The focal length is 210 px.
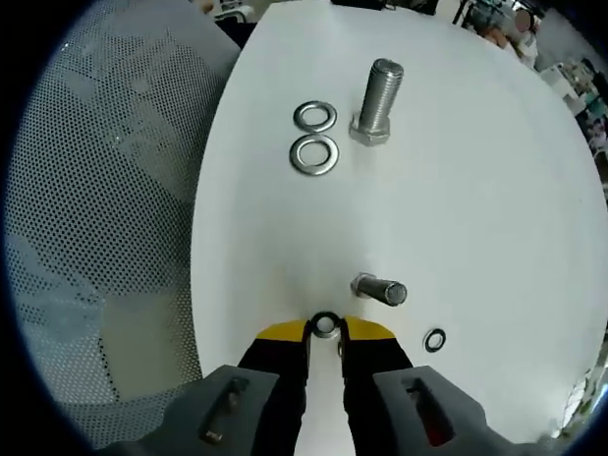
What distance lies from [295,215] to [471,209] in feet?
0.48

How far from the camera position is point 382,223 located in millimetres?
136

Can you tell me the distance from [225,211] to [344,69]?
0.612 feet

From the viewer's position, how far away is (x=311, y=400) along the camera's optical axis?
11.3 cm

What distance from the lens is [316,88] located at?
166mm

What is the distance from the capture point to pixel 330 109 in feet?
0.52

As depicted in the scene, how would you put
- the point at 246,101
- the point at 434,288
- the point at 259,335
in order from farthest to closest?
the point at 246,101
the point at 434,288
the point at 259,335

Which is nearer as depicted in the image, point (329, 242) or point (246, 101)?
point (329, 242)

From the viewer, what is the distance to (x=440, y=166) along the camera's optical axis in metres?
0.14

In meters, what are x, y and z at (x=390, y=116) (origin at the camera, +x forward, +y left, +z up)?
(0.154, -0.075, 0.099)

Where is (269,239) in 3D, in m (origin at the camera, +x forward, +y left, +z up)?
(0.140, 0.023, -0.008)

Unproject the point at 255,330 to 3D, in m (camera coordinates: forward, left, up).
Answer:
(0.128, 0.034, -0.070)

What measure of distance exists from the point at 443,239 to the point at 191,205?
215 mm

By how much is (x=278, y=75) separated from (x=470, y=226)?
0.23 m

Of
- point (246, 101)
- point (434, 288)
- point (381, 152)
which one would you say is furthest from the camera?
point (246, 101)

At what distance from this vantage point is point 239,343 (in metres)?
0.13

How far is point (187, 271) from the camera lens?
15.3cm

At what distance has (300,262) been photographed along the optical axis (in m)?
0.14

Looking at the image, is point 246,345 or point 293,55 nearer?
point 246,345

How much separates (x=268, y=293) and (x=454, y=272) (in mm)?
136

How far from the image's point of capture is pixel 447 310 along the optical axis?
11.9cm

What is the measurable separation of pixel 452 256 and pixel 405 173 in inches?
2.91
